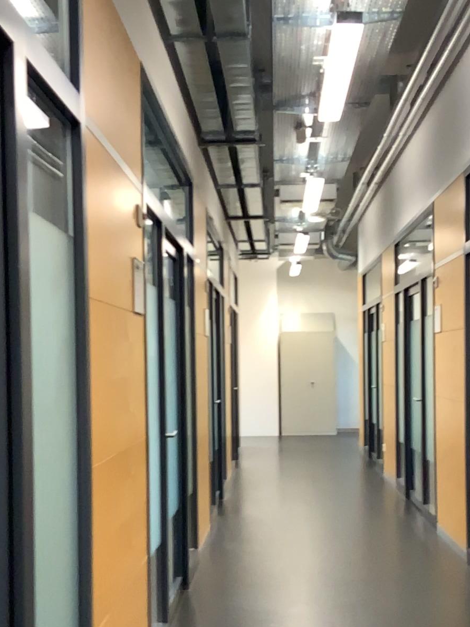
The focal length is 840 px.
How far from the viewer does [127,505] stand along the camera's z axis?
3.08 meters

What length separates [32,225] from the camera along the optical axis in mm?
2309

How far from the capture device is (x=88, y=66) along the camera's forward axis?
2.77 meters

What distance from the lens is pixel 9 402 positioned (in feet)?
5.81

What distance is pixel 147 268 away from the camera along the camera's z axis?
3.54m

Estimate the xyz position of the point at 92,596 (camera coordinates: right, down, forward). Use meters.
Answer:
(-0.44, 0.86, 2.50)

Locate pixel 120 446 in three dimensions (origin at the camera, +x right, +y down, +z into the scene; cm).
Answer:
(-42, 48, 301)

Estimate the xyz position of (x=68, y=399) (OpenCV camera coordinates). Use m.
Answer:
(-0.47, 0.24, 2.38)

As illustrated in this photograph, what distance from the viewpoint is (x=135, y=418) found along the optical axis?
3.28 meters

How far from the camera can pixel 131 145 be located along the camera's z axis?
340 centimetres

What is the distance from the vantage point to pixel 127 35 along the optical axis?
3.48 m

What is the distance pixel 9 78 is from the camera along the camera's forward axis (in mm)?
1828

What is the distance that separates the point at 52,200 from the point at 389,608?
3.07 metres
